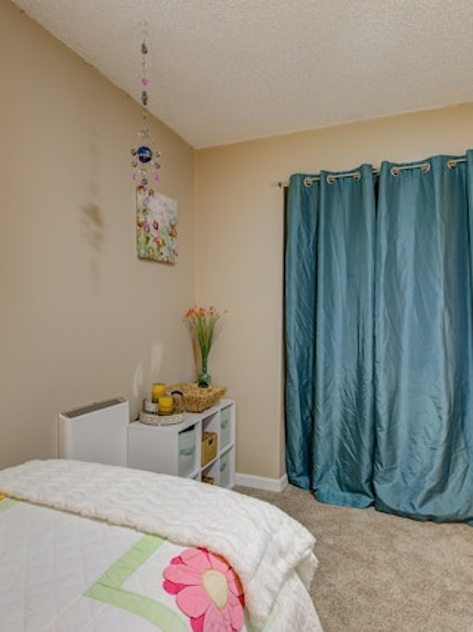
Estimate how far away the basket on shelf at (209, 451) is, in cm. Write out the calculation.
Edge pixels: (205, 431), (204, 466)
Real size ≈ 21.5 cm
Size in the image = √((205 - 204)² + (466 - 431)²) = 35 px
Focal length ≈ 400 px
Distance = focal length · real size / size in the image = 400 · 21.5 / 35 = 245.7 cm
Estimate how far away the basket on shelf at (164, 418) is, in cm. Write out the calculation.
Edge pixels: (137, 418), (183, 420)
Real size ≈ 24.9 cm
Size in the image = √((183 - 137)² + (420 - 418)²) = 46 px
Distance = focal length · real size / size in the image = 400 · 24.9 / 46 = 216.5 cm
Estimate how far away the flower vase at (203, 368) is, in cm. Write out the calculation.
Edge pixels: (201, 350), (201, 387)
Real size ≈ 25.9 cm
Size in the image = 387 - 350 = 37 px
Distance = focal length · real size / size in the image = 400 · 25.9 / 37 = 280.0 cm
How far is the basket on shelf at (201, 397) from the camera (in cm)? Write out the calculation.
Edge pixels: (169, 390), (226, 390)
Real size ≈ 35.0 cm
Size in the image = 226 - 169 = 57 px
Distance = focal length · real size / size in the image = 400 · 35.0 / 57 = 245.6 cm
